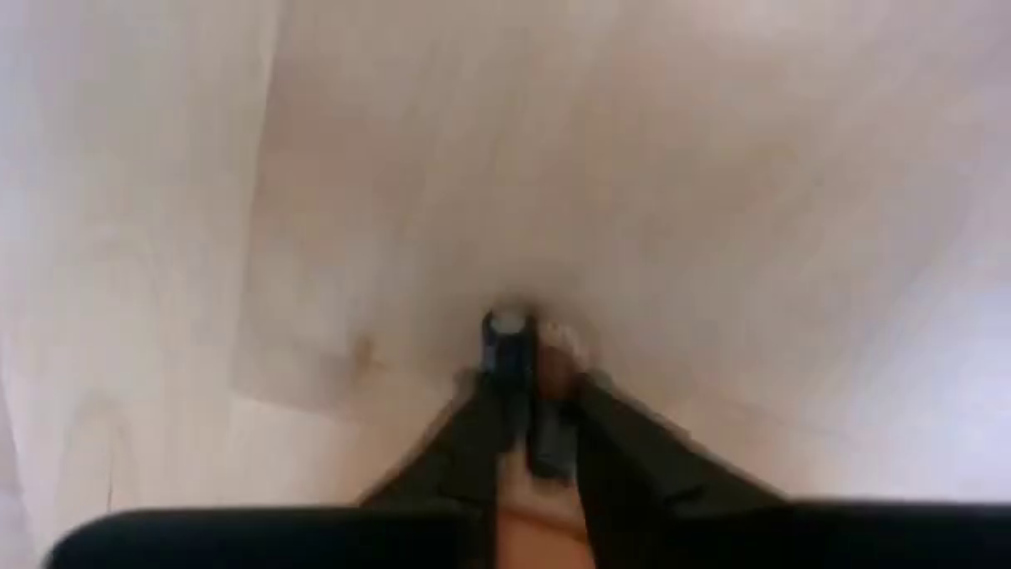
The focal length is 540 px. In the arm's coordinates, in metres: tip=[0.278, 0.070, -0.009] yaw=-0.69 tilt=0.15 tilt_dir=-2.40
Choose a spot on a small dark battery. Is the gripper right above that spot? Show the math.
Small dark battery: at (509, 343)
Spot straight below the gripper: (532, 395)
Error right in the image ≈ -0.004 m
Error up in the image ≈ 0.016 m
Image right, in the arm's axes = (cos(yaw), sin(yaw)) = (cos(-0.69), sin(-0.69)) = (0.771, -0.637)
Image up, in the arm's axes = (-sin(yaw), cos(yaw)) = (0.637, 0.771)
Move = error right * image right + error up * image up = -0.004 * (0.771, -0.637) + 0.016 * (0.637, 0.771) = (0.007, 0.015) m
Goal = tip + move = (0.278, 0.070) + (0.007, 0.015) = (0.285, 0.085) m
Distance to move = sqrt(0.007^2 + 0.015^2) = 0.017 m
Lined up (within 0.02 m)? 0.017 < 0.02, so yes
